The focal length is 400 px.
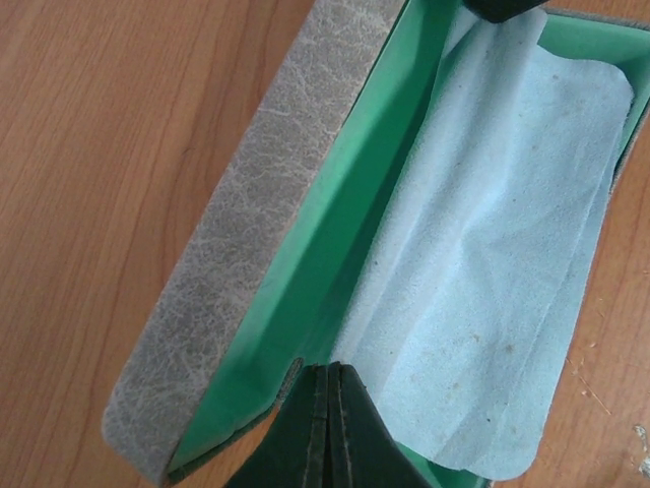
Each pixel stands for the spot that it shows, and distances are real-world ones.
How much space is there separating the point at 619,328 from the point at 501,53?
99 mm

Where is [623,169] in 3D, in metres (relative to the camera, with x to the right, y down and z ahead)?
(0.104, -0.026, 0.136)

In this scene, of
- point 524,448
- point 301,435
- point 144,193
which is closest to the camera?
point 301,435

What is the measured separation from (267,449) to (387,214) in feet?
0.28

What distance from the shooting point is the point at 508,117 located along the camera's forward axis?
5.21 inches

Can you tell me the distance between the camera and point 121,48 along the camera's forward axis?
187 mm

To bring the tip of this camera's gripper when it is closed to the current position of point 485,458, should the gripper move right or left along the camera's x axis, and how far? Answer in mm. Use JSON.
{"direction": "right", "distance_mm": 49}

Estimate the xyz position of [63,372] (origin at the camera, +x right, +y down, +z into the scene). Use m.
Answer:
(-0.107, 0.053, 0.162)

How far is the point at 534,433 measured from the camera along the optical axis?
0.12 m

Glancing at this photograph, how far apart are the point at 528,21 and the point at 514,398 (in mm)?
124

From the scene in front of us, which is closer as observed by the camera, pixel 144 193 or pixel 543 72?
pixel 543 72

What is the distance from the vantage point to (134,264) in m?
0.17

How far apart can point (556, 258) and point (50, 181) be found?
0.21m

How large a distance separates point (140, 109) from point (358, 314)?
0.450 feet

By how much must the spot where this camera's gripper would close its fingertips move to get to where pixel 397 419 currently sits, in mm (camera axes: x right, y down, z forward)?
(22, 19, 28)

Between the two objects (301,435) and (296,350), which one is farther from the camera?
(296,350)

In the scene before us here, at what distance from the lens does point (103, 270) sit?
167mm

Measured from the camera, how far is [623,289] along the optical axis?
0.13 metres

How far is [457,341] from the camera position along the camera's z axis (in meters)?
0.13

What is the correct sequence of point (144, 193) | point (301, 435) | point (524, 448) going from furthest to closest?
point (144, 193), point (524, 448), point (301, 435)

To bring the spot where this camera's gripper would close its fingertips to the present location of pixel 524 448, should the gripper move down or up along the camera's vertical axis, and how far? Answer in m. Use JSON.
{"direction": "down", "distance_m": 0.027}

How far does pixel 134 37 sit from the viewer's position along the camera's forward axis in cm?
18.7

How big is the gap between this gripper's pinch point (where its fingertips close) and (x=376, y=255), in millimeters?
45

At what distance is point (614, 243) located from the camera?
13.3cm

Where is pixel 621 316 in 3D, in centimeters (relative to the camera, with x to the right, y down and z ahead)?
(9.8, 2.3, 12.9)

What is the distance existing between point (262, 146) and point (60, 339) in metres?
0.13

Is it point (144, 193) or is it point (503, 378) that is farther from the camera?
point (144, 193)
